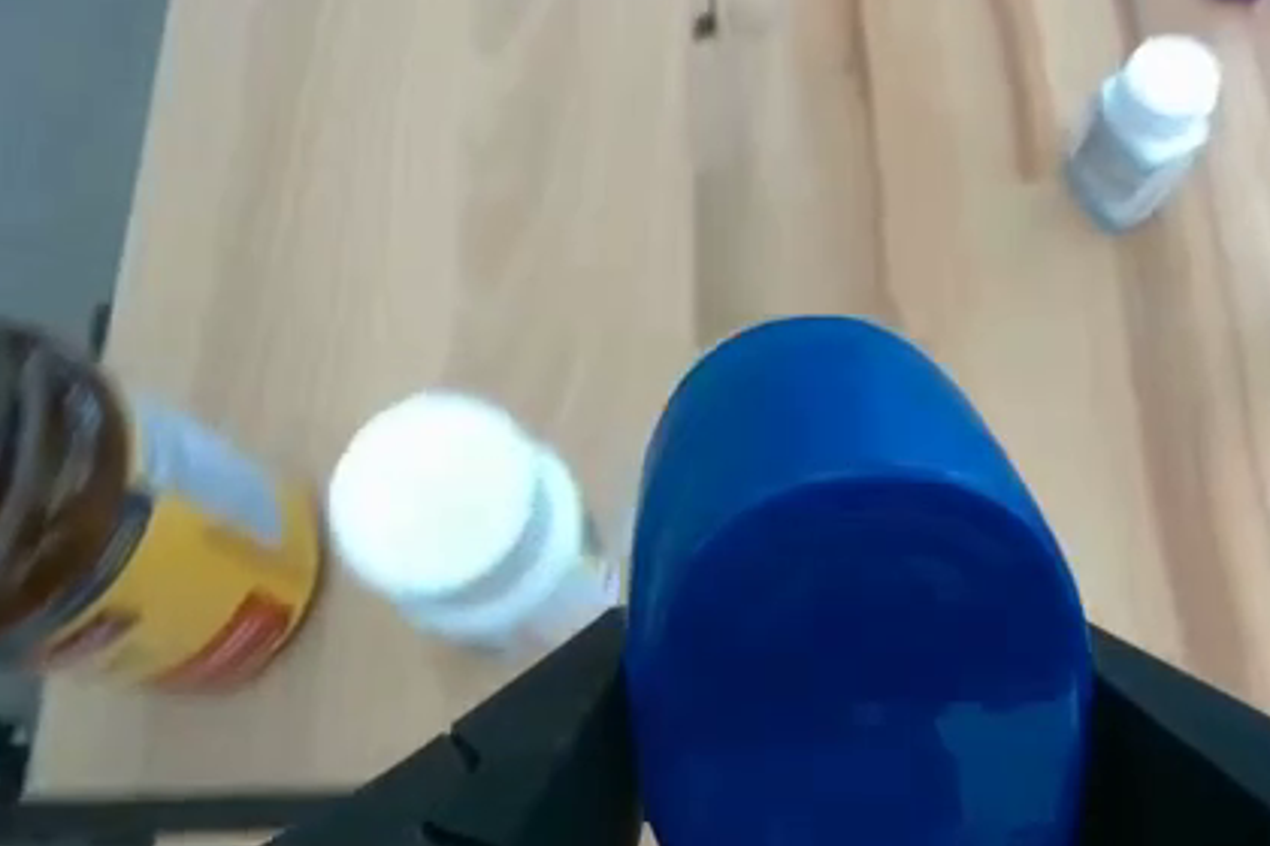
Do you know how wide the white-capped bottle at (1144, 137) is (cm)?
Around 5.0 cm, I'd say.

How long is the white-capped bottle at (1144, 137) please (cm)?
I'd say 9.1 cm.

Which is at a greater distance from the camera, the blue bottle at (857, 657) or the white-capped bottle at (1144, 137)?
The white-capped bottle, by depth.

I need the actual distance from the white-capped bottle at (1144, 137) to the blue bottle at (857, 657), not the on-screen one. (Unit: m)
Estimated: 0.421 m.

